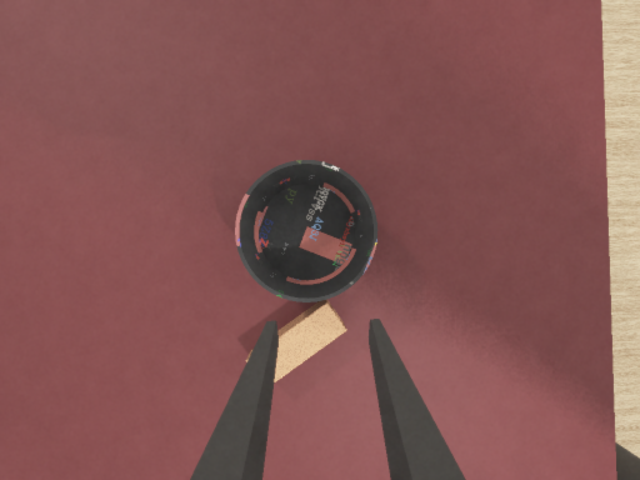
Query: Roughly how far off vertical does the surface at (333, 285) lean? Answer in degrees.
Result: 5 deg
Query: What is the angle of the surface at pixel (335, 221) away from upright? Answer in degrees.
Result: 90 deg
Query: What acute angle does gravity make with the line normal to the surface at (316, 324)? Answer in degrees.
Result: 0 deg
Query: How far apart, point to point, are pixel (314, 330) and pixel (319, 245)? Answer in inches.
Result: 3.3 inches
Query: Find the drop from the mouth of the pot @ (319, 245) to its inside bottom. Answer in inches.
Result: 2.4 inches
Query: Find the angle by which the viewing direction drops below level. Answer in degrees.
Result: 87 deg
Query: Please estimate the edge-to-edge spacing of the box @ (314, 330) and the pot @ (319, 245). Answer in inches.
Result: 0.5 inches
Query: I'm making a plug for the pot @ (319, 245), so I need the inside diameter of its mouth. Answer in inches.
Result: 4.3 inches
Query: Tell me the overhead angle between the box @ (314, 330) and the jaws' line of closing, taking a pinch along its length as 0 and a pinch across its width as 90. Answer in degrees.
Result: 34 deg
